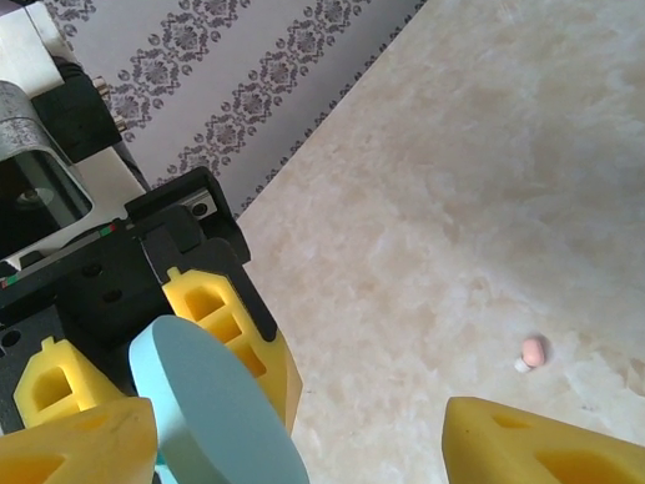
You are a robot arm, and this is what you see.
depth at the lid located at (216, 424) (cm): 10.1
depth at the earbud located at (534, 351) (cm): 37.4
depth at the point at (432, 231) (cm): 49.9
